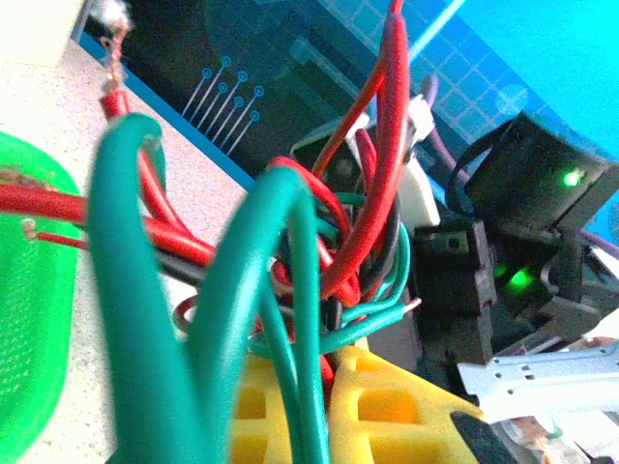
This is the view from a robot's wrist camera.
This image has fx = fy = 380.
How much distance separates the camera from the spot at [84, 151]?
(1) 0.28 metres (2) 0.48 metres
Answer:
2
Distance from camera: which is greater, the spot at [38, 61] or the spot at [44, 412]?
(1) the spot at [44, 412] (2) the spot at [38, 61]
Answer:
2
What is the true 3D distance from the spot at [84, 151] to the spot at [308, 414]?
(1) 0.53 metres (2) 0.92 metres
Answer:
1
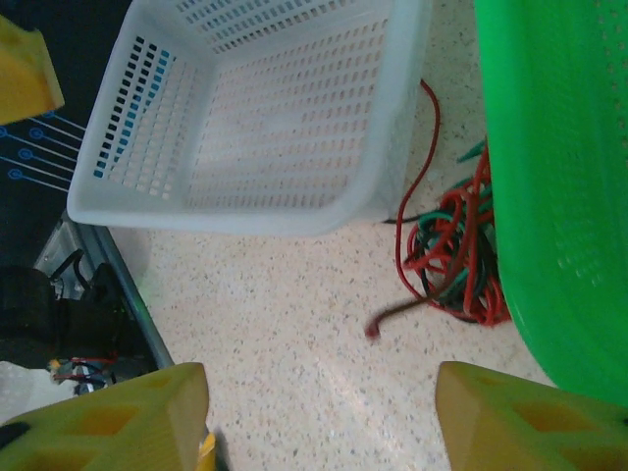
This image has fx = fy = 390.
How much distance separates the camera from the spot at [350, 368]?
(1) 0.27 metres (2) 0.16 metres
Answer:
1
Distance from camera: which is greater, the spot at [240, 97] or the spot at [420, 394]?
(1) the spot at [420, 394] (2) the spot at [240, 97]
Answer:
2
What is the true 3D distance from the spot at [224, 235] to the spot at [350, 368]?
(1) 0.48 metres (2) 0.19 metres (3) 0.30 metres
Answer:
2
